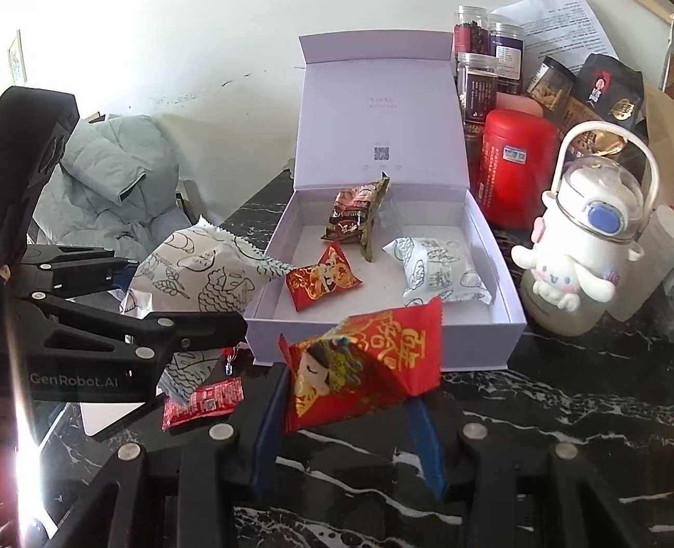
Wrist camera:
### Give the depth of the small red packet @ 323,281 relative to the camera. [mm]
About 310 millimetres.

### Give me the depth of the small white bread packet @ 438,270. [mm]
I'd estimate 269 millimetres.

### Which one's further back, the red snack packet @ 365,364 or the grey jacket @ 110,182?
Farther: the grey jacket

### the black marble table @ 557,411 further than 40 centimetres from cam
No.

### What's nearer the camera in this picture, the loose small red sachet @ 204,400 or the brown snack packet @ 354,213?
The nearer one is the loose small red sachet.

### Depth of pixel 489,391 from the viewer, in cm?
Around 22.9 centimetres.

